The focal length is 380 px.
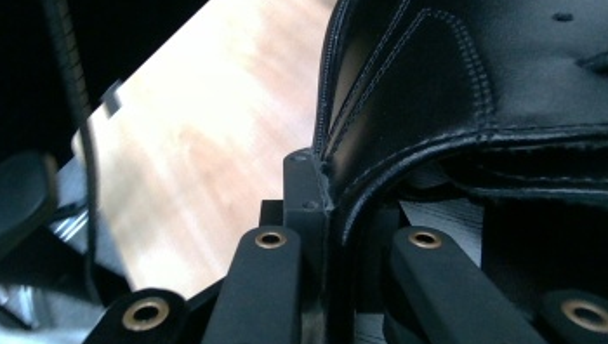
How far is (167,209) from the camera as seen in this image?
0.388m

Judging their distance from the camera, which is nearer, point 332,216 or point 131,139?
point 332,216

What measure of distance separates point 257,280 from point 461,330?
0.104 feet

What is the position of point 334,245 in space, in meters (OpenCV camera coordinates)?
(0.007, 0.016, 0.084)

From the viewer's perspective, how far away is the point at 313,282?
85 millimetres

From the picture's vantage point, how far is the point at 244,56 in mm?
426

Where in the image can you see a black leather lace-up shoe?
(490, 65)

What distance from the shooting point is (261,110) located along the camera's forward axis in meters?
0.389

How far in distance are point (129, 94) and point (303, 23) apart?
0.244 meters

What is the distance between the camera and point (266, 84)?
39.8cm

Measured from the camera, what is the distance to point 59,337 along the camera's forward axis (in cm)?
39.1

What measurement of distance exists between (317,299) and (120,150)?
428 mm

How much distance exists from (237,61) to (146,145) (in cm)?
14.3

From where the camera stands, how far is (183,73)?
0.454 m

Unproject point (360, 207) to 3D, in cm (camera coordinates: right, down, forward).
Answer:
(1.2, 0.8, 8.1)

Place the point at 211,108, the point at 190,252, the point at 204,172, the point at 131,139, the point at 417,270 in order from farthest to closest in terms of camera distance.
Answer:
the point at 131,139, the point at 211,108, the point at 204,172, the point at 190,252, the point at 417,270

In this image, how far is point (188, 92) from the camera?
1.441 ft

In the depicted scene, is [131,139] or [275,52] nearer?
[275,52]
